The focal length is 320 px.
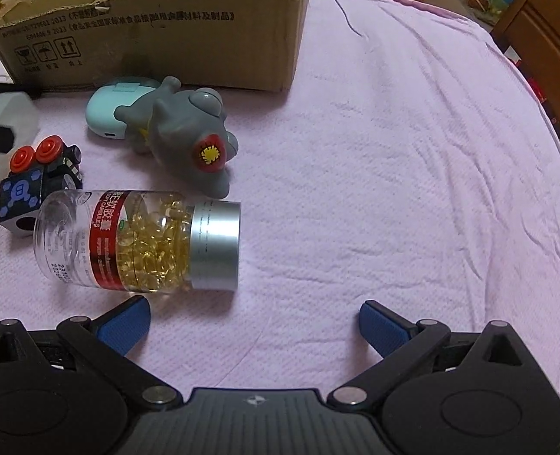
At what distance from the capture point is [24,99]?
15.9 centimetres

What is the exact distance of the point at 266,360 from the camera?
13.9cm

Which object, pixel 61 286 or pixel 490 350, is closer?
pixel 490 350

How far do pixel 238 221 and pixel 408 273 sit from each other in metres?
0.097

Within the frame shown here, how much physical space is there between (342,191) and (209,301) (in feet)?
0.312

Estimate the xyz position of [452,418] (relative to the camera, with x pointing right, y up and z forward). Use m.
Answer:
(0.033, -0.035, 0.046)

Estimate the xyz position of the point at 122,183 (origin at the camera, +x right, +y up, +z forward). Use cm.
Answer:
(-9.2, 2.6, 17.3)

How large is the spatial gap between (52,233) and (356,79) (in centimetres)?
22.9

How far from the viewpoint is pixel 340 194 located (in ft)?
0.592

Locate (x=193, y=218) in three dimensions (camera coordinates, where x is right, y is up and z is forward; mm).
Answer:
(-34, 4, 123)

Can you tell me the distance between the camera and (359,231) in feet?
0.562

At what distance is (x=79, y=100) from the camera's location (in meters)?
0.202

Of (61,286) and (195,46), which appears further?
(195,46)

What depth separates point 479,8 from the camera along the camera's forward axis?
85.91 inches

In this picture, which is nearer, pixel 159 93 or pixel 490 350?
pixel 490 350

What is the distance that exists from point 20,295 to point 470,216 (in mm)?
277

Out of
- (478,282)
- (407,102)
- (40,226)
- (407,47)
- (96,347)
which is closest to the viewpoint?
(96,347)

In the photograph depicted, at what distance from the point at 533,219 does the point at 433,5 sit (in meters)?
0.344

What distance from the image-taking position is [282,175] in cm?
18.3

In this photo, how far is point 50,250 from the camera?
114 mm

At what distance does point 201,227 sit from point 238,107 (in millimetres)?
115

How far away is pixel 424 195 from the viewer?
18.5 cm

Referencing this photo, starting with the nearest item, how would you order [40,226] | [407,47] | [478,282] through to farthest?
[40,226] → [478,282] → [407,47]
